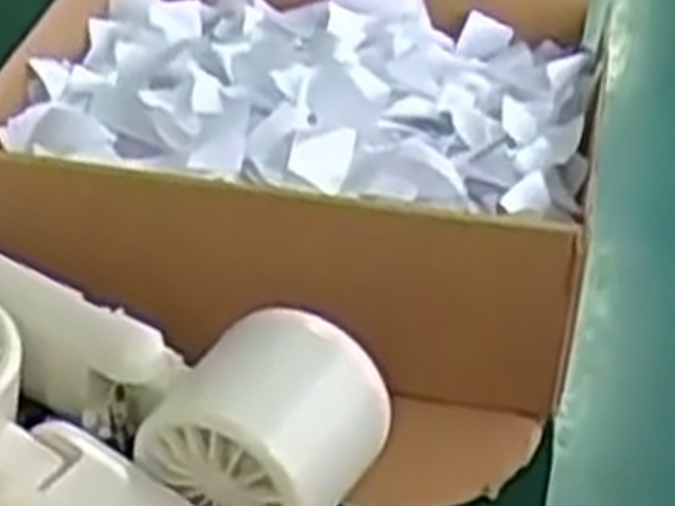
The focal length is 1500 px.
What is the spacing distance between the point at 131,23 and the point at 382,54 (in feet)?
0.342

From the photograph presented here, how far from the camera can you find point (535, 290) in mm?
459

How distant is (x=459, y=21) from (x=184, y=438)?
0.293 meters

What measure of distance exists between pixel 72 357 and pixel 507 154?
165 mm

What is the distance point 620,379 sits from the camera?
49.3 cm

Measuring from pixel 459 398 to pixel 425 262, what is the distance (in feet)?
0.171

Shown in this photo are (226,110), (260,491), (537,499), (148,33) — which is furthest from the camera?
(148,33)

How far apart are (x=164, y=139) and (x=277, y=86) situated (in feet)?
0.165

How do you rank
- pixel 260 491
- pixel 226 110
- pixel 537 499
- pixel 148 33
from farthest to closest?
1. pixel 148 33
2. pixel 226 110
3. pixel 537 499
4. pixel 260 491

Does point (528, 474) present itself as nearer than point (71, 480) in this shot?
No

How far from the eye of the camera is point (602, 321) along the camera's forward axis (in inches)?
20.90

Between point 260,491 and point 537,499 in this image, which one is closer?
point 260,491

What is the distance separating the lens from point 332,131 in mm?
490

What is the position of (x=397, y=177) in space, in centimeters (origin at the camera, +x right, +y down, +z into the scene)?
(1.9, -2.5, 48.8)

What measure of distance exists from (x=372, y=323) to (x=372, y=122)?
80mm

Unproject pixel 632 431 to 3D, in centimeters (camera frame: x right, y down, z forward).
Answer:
(9.4, 5.6, 48.2)

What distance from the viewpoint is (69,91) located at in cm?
51.8

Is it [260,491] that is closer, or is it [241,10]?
[260,491]

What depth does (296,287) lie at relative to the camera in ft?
1.515

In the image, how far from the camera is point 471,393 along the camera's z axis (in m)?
0.478

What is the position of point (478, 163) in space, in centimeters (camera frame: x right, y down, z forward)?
(4.8, -3.0, 50.7)

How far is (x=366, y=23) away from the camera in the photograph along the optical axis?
58.3 centimetres

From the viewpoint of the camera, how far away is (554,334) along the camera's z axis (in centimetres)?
46.9
